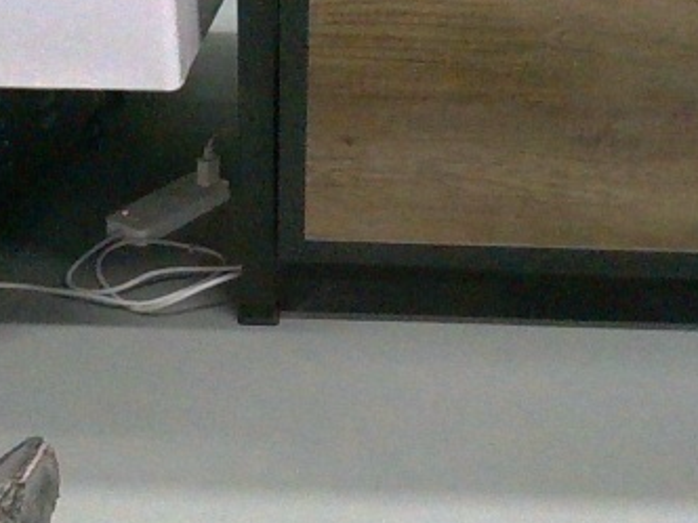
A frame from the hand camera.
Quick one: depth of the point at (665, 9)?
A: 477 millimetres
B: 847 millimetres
B
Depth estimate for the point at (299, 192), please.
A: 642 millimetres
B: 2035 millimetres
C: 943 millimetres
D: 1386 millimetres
C
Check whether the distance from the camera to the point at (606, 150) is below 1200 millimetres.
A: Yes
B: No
A
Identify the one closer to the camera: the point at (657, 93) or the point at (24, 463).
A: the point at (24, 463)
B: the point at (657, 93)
A
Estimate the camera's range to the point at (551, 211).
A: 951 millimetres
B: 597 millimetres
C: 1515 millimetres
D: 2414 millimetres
A
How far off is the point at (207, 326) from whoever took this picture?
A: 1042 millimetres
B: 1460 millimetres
A
